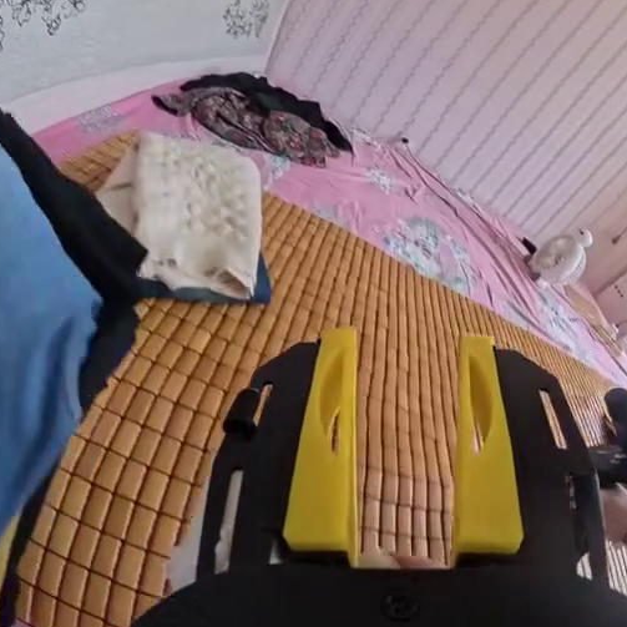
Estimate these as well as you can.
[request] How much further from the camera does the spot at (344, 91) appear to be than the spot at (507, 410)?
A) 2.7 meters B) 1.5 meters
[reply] B) 1.5 meters
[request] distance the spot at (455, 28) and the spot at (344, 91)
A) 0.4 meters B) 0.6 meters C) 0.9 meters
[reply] B) 0.6 meters
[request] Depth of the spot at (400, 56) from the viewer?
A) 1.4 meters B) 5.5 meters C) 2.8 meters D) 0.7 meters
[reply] A) 1.4 meters
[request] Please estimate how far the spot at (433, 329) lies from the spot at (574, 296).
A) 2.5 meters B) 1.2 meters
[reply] B) 1.2 meters
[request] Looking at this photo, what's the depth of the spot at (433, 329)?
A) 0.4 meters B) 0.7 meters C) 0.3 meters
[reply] B) 0.7 meters
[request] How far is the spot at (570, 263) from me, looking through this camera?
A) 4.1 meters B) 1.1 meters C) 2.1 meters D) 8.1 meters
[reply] B) 1.1 meters
